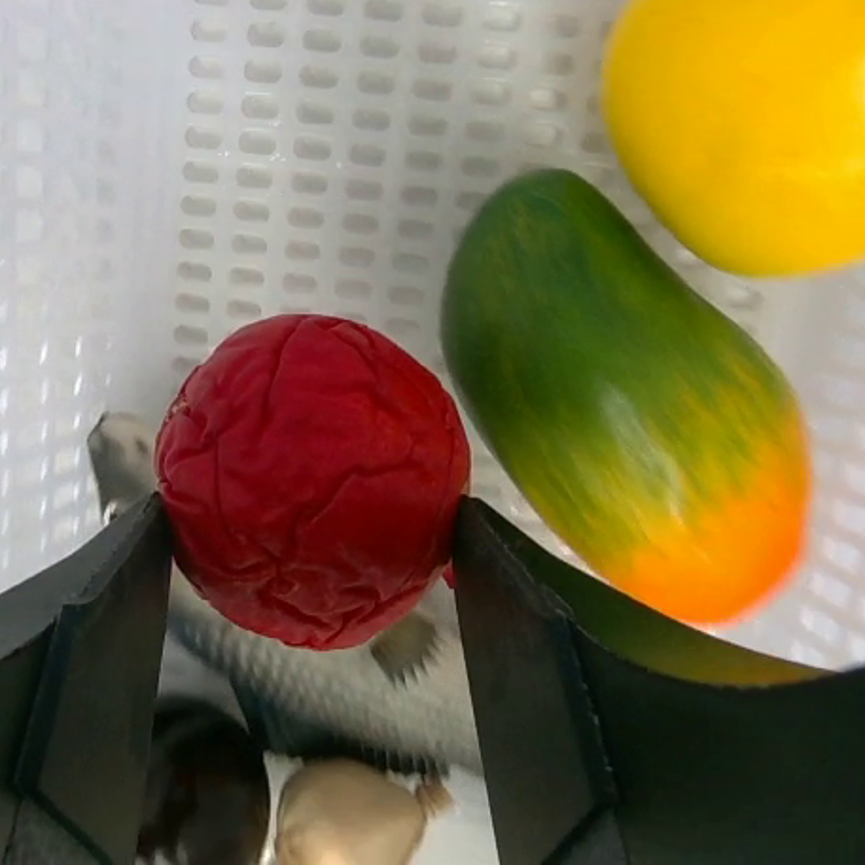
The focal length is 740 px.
Input: From the camera's angle, does the yellow fruit seen at (769, 101) head right if it's pushed away from the grey fish?
Output: yes
Input: If a horizontal line sweeps down the photo from its top edge, which would it touch first, the red ball or the grey fish?
Output: the red ball
Input: If the robot was trying to centre the grey fish, did its aim overshoot to the left?
Output: no
Input: If the yellow fruit seen at (769, 101) and the grey fish were towed in a line straight toward the camera, would the grey fish be in front?
Output: no
Input: Where would you grab the mango, its left or right side, to pull it out toward the nearest side edge of the image?
Output: right
Input: Suppose you trimmed away the left half of the picture. Would most of the yellow fruit seen at (769, 101) remain?
Output: yes
